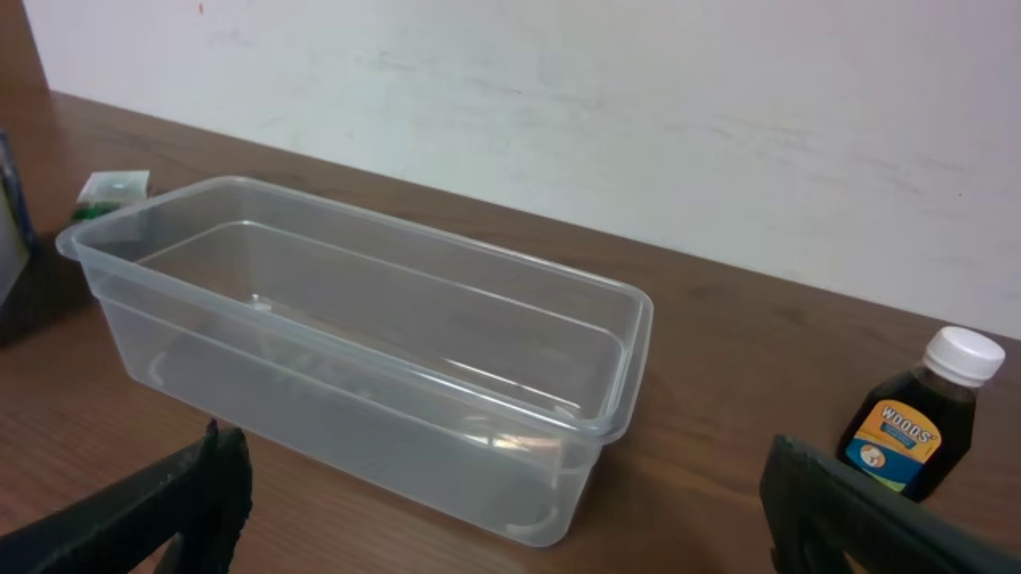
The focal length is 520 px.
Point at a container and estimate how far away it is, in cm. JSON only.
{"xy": [434, 324], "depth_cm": 37.2}
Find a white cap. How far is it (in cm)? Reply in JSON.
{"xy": [965, 356], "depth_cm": 26.7}
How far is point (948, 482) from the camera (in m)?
0.34
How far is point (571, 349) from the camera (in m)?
0.35
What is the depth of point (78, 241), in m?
0.29
